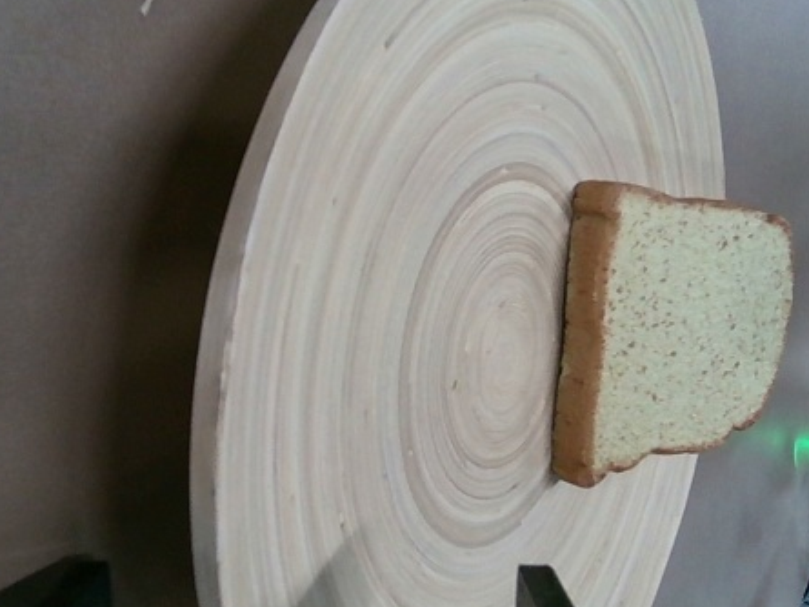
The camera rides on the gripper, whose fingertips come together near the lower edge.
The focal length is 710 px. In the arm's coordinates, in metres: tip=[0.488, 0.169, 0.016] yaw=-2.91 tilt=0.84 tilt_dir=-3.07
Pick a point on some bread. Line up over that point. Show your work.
Bread: at (679, 280)
Spot straight below the gripper: (316, 581)
Offset right in the picture ≈ 0.189 m
Offset up in the picture ≈ 0.048 m
Picture right, in the arm's axes = (cos(yaw), sin(yaw)) = (cos(-2.91), sin(-2.91)) = (-0.973, -0.230)
Picture up, in the arm's axes = (-sin(yaw), cos(yaw)) = (0.230, -0.973)
Move = offset right × picture right + offset up × picture up = 0.189 × (-0.973, -0.230) + 0.048 × (0.230, -0.973) = (-0.173, -0.090) m
New position = tip + move = (0.488, 0.169) + (-0.173, -0.090) = (0.315, 0.079) m
Length of the move = √((-0.173)² + (-0.090)²) = 0.195 m
Lined up before the move (within 0.02 m)? 0.195 ≥ 0.02, so no
